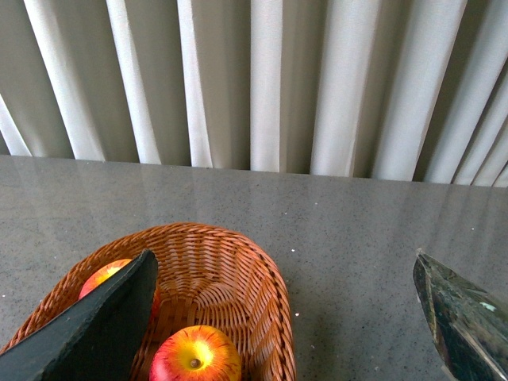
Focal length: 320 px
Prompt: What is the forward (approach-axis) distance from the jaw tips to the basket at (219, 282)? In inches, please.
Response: 8.3 in.

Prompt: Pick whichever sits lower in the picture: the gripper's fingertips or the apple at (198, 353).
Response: The apple at (198, 353).

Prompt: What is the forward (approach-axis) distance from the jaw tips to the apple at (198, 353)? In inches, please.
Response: 3.0 in.

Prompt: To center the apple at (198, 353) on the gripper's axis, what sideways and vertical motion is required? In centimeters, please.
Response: Left 5.2 cm and down 16.3 cm.

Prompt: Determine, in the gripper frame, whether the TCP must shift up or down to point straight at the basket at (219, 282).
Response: Down.

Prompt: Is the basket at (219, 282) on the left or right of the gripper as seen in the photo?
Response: Left.

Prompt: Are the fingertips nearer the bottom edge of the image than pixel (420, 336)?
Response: No.

